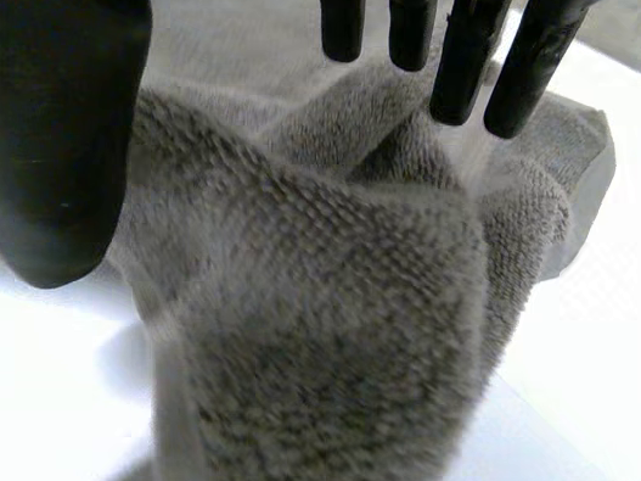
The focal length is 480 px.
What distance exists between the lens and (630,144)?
42.4 centimetres

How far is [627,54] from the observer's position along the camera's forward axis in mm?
554

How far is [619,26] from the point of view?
548 millimetres

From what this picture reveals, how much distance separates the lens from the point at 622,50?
55.6 cm

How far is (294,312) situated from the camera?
119 millimetres

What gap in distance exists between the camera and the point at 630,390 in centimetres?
27.9

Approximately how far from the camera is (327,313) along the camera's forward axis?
0.389 ft

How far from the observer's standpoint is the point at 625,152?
41.4 centimetres
